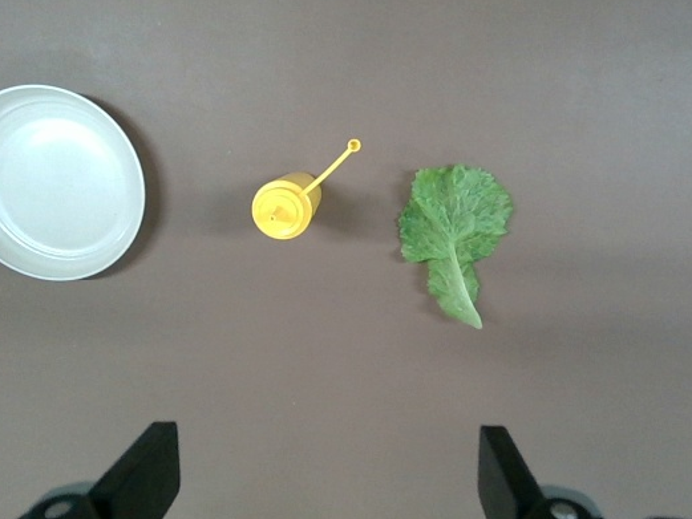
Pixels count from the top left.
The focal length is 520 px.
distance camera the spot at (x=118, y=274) approximately 22.6in
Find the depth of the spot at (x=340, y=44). approximately 20.2in
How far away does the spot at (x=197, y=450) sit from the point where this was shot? approximately 24.5in
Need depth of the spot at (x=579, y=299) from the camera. approximately 22.2in
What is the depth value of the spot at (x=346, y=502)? approximately 24.9in
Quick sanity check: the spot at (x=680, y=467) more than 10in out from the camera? yes
